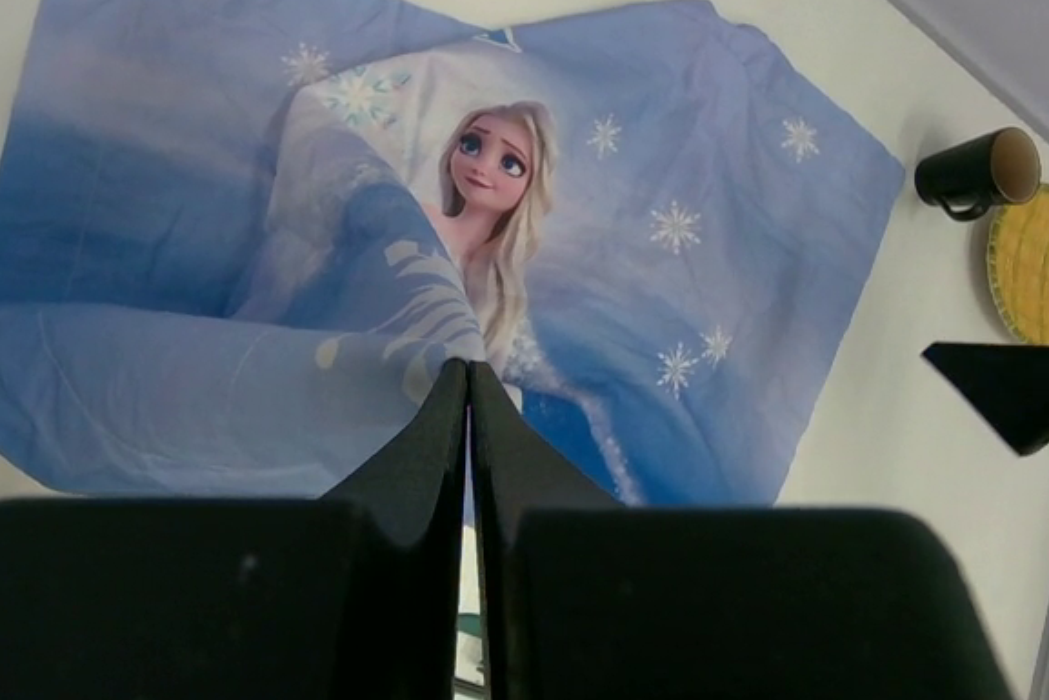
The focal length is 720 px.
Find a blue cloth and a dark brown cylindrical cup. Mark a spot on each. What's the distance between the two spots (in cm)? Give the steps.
Blue cloth: at (208, 299), depth ~ 43.3 cm
Dark brown cylindrical cup: at (986, 171), depth ~ 61.6 cm
Difference in the image plane ~ 61.6 cm
Depth difference = 61.6 - 43.3 = 18.3 cm
Straight-line distance = sqrt(difference in the image plane**2 + depth difference**2) = sqrt(61.6**2 + 18.3**2) = 64.3 cm
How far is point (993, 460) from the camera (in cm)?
70.1
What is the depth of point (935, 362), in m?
0.42
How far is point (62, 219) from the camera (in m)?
0.41
